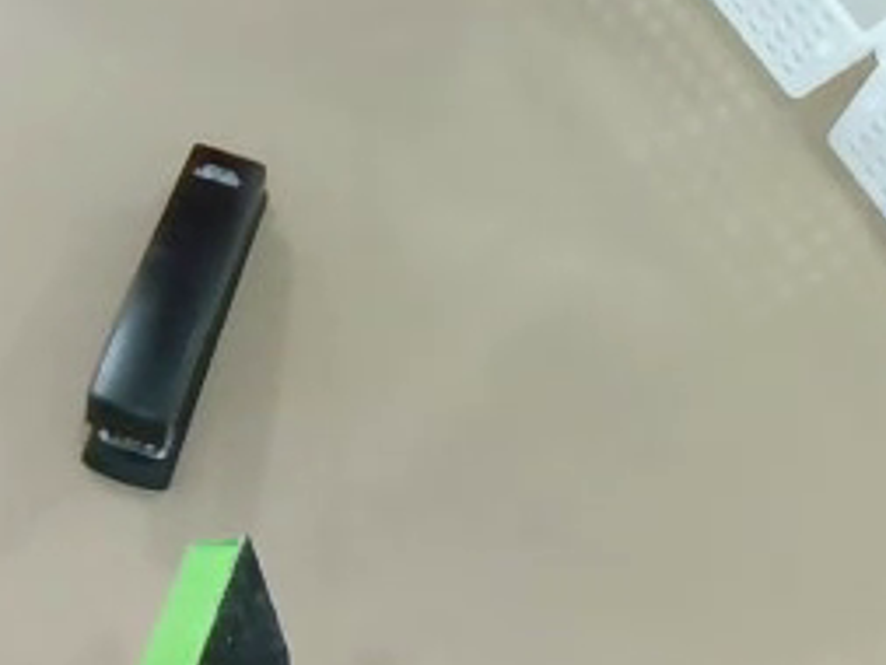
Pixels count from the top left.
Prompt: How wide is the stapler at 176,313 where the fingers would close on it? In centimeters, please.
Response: Looks like 3.4 centimeters.

